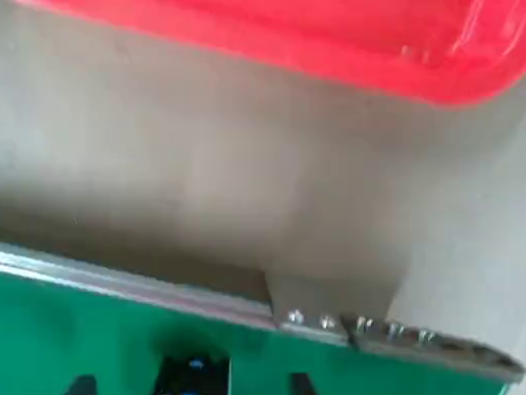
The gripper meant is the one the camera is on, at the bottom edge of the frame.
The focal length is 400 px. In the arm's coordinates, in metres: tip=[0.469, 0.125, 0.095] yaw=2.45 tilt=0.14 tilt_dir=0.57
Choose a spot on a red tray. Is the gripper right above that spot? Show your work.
Red tray: at (451, 51)
Where the gripper would land: (201, 351)
Gap right in the image ≈ 0.124 m
Gap up in the image ≈ 0.136 m
Image right, in the arm's axes = (cos(yaw), sin(yaw)) = (cos(2.45), sin(2.45)) = (-0.770, 0.638)
Image up, in the arm's axes = (-sin(yaw), cos(yaw)) = (-0.638, -0.770)
Move = gap right * image right + gap up * image up = 0.124 * (-0.770, 0.638) + 0.136 * (-0.638, -0.770) = (-0.182, -0.026) m
New position = tip + move = (0.469, 0.125) + (-0.182, -0.026) = (0.287, 0.099) m
Distance to move = sqrt((-0.182)^2 + (-0.026)^2) = 0.184 m
Lined up (within 0.02 m)? 0.184 >= 0.02, so no
